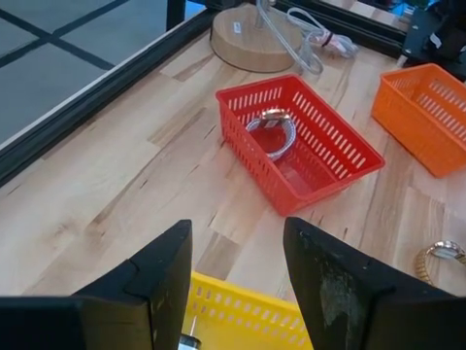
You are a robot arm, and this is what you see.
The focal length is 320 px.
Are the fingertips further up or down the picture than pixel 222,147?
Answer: Down.
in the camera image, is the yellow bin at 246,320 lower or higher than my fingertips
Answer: Lower.
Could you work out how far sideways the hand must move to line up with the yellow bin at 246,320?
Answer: Right by 1.4 cm.
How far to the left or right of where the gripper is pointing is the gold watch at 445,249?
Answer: Right by 22.2 cm.
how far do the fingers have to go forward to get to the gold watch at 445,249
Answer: 17.3 cm.
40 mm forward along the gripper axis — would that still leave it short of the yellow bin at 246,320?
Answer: Yes.
